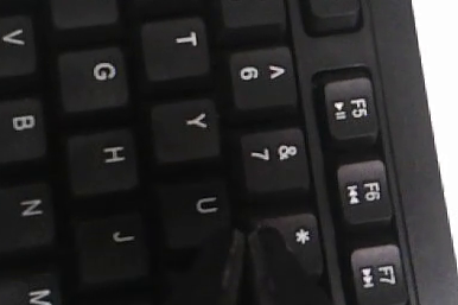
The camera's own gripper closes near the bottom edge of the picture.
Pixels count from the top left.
Operator: Along the approach vector, what's the offset from the TCP to the key seen at (184,126) (m)? Answer in JSON.
Robot: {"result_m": 0.020}
Operator: how far should the hand go to the side and up or down to be in front of the key seen at (184,126)
Report lengths in m. Answer in JSON. Positive means right and down.
Robot: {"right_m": -0.013, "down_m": -0.031}
